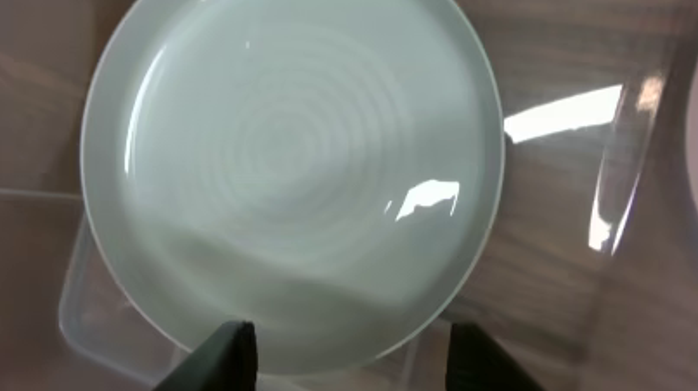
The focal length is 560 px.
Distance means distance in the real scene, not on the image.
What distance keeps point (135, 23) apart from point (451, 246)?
17.1 cm

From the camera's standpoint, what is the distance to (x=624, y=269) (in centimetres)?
22.7

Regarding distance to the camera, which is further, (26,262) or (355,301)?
(26,262)

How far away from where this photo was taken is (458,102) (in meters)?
0.228

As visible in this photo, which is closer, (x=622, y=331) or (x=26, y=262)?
(x=622, y=331)

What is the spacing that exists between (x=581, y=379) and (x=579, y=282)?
0.126 feet

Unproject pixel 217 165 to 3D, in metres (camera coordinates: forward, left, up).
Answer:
(0.256, 0.060, 0.014)

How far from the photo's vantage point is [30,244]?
296mm

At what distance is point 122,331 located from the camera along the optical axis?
28.3 cm

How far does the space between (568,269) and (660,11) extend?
0.361 ft

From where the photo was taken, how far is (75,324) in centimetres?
29.0

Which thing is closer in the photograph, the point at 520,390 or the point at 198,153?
the point at 520,390

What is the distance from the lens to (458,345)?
87 mm

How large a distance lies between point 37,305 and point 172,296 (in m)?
0.093

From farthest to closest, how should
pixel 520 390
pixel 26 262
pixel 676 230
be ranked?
pixel 26 262, pixel 676 230, pixel 520 390

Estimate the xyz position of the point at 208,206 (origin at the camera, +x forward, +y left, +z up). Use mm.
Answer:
(258, 64, -5)

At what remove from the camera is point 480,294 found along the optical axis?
240 millimetres

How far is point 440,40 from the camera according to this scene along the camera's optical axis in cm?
22.7

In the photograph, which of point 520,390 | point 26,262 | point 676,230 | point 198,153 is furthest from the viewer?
point 26,262

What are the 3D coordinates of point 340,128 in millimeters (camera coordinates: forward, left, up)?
(241, 4, 29)

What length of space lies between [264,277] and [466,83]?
4.75 inches

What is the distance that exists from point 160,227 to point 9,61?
0.446 feet

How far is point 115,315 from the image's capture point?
0.284 meters
